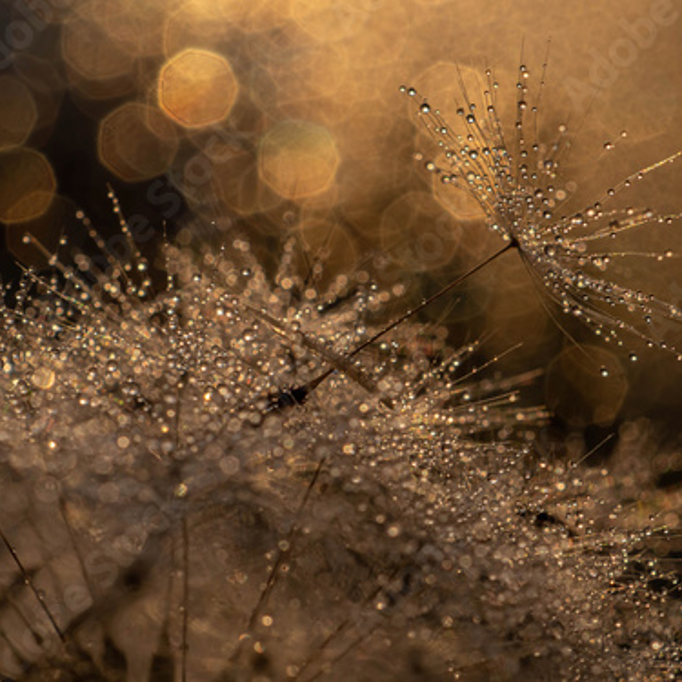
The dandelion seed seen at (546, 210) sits 2 in from the camera.
